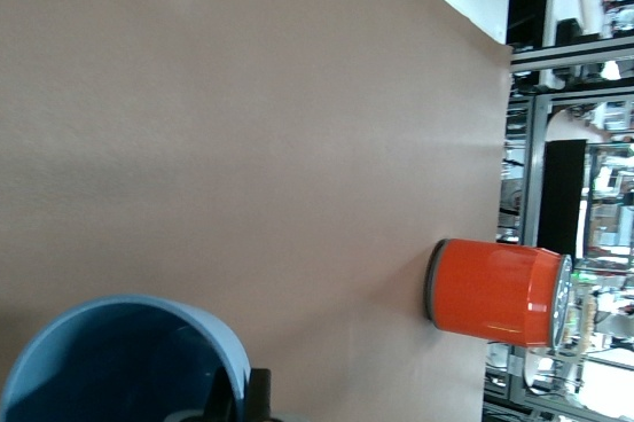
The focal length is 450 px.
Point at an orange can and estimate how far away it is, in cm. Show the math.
Pixel: (490, 290)
Edges: (489, 339), (503, 244)
Span in pixels = sqrt((503 - 489)^2 + (339 - 244)^2) = 96 px
Real span ≈ 16.2 cm
Depth = focal length * real span / span in pixels = 450 * 16.2 / 96 = 75.9 cm
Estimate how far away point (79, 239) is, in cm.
29.8
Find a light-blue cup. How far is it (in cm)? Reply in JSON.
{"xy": [123, 359], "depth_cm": 19.7}
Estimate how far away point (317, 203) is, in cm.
50.8
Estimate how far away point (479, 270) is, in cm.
73.3
